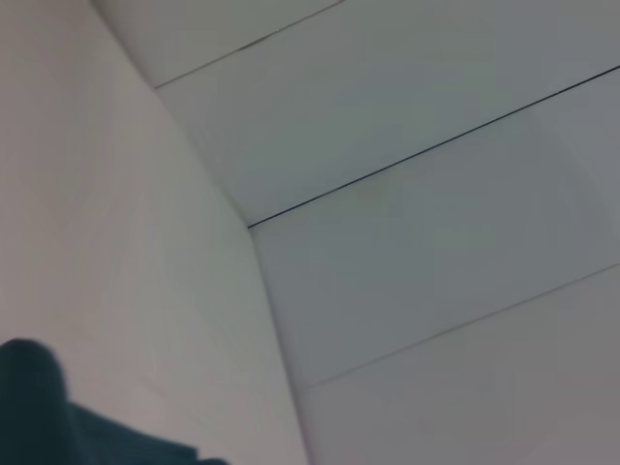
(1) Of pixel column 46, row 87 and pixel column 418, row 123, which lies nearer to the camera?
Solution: Pixel column 46, row 87.
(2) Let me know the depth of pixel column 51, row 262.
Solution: 0.429 meters.
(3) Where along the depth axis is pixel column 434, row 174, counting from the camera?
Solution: 1.116 meters.
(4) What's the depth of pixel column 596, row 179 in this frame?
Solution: 0.989 meters.
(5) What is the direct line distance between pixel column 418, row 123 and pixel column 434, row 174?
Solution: 0.100 meters.
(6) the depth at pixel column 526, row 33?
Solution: 1.009 meters.
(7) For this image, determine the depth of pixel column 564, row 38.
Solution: 1.033 meters.
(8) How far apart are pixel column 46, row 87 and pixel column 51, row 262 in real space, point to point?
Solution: 0.207 meters.
